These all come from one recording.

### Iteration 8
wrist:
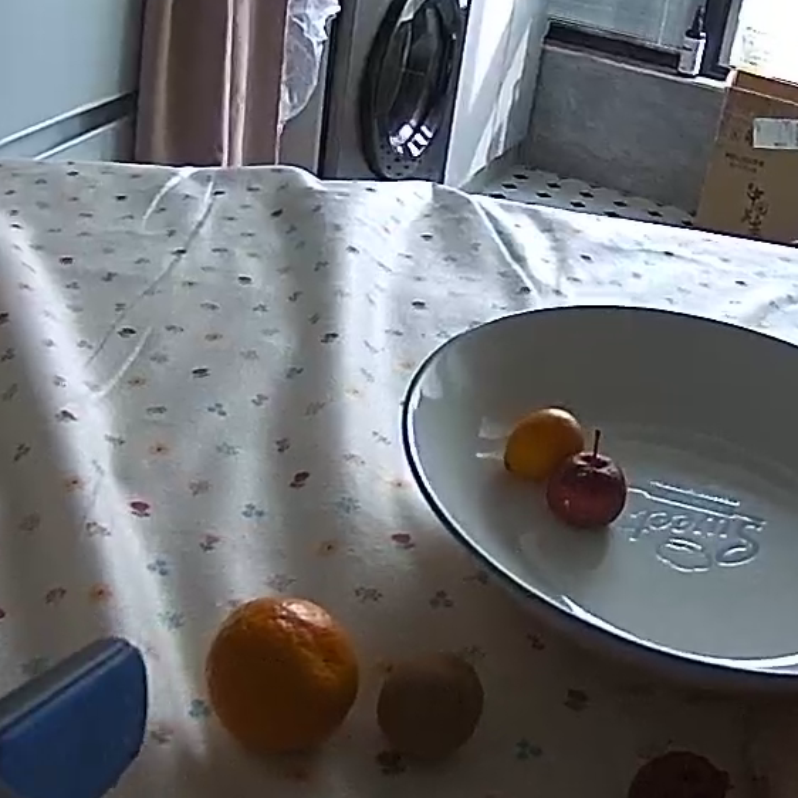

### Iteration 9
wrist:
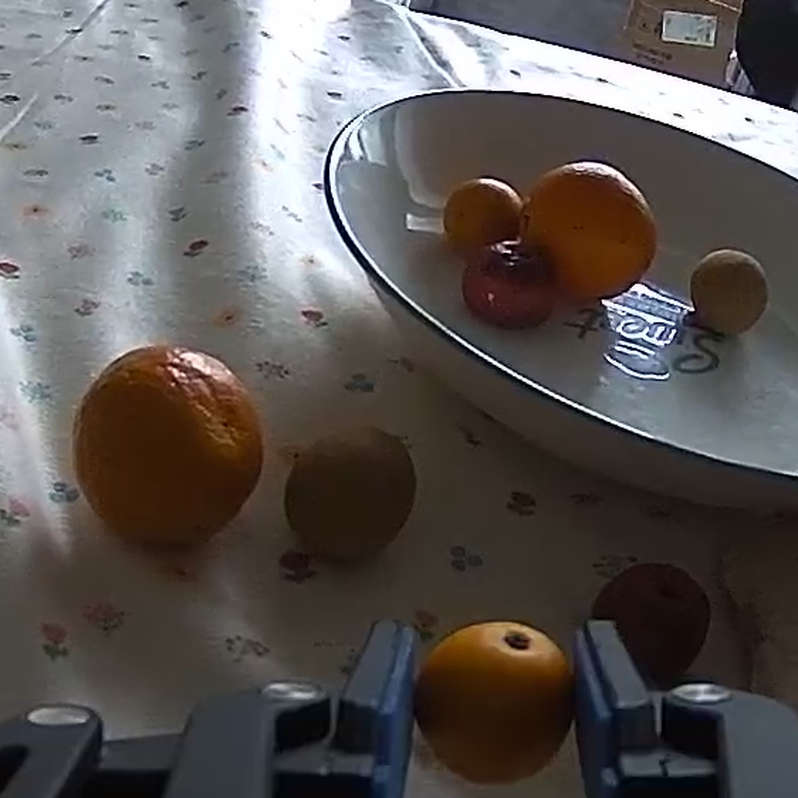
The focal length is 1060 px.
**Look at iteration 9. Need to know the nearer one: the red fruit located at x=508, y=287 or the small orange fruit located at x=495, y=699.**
the small orange fruit

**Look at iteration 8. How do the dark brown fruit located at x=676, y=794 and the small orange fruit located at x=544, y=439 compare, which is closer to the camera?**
the dark brown fruit

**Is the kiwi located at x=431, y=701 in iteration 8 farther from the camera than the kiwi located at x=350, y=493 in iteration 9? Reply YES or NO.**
YES

